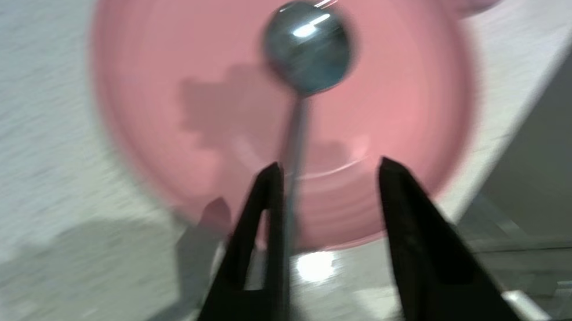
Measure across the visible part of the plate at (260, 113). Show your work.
True size: about 19.0 cm
Edge pixels: (102, 113), (471, 113)
Size in the image = 471 - 102 = 369 px
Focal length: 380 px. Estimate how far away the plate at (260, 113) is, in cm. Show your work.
Distance = focal length * true size / size in the image = 380 * 19.0 / 369 = 19.6 cm
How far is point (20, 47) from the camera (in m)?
0.187
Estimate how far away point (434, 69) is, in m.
0.215
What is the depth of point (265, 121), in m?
0.202
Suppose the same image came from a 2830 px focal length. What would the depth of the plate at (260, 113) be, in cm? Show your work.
Distance = focal length * true size / size in the image = 2830 * 19.0 / 369 = 145.7 cm
